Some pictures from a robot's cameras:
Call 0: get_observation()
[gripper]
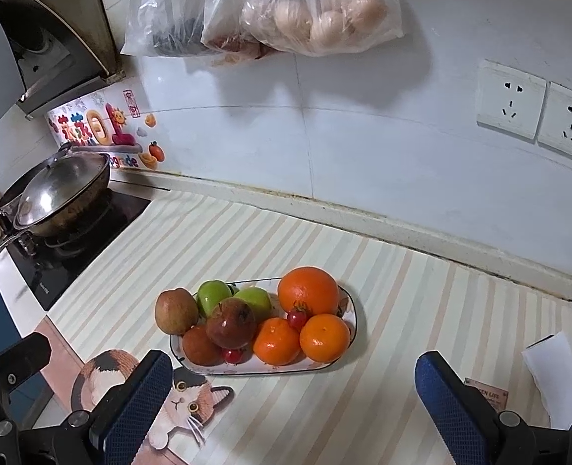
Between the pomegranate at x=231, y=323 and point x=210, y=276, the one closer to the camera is the pomegranate at x=231, y=323.
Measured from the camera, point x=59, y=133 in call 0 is 100.5 cm away.
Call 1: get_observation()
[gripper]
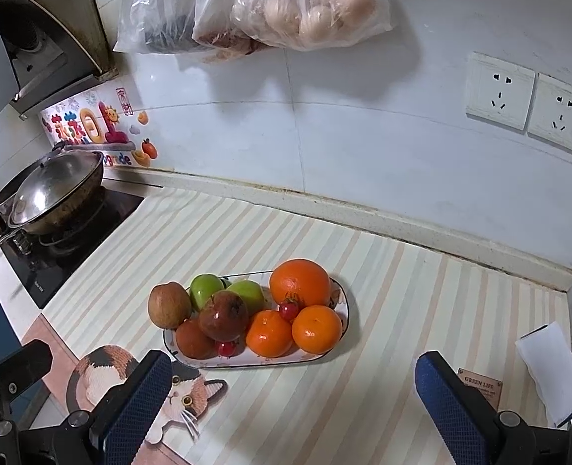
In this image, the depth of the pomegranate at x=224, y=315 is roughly 36.1 cm.
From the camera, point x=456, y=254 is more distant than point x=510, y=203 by 10.4 cm.
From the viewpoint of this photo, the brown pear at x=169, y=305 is 39.4 cm away.
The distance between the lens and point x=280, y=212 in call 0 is 65.3 cm.
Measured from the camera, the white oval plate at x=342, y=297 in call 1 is 43.1 cm away.
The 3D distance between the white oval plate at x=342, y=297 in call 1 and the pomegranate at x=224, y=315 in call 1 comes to 17.3 cm.
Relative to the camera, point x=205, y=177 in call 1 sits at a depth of 71.4 cm.
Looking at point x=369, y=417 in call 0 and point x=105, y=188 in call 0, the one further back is point x=105, y=188 in call 0.
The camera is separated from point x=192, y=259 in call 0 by 59.0 cm.
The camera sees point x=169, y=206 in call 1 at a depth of 72.9 cm.
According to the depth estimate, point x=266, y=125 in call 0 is 53.3 cm from the camera.
